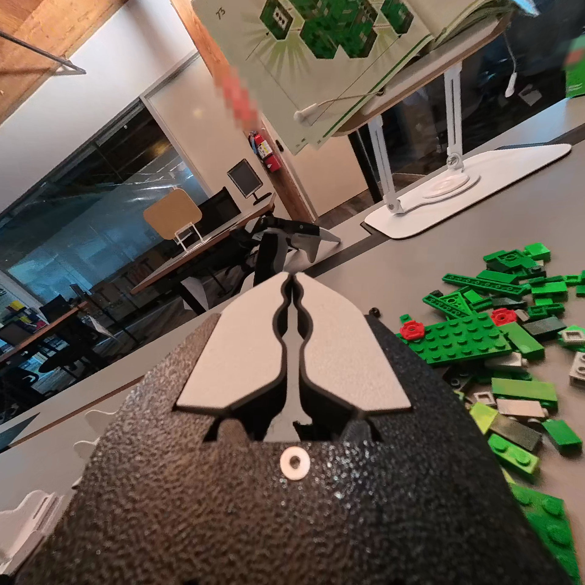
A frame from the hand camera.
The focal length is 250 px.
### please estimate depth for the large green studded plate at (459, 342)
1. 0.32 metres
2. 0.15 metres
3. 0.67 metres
2

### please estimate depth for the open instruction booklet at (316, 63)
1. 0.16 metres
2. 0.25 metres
2

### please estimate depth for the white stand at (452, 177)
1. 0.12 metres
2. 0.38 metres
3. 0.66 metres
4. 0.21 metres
2

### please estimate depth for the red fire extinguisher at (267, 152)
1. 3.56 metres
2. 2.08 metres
2

